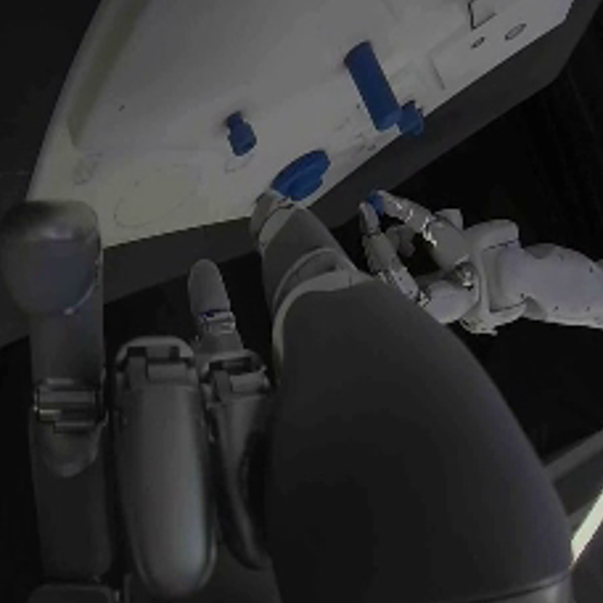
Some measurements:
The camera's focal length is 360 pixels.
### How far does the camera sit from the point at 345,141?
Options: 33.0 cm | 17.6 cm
33.0 cm

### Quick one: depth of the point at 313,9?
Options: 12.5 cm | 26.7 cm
12.5 cm

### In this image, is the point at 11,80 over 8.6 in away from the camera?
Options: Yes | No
No

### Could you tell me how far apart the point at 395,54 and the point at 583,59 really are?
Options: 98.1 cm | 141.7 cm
141.7 cm

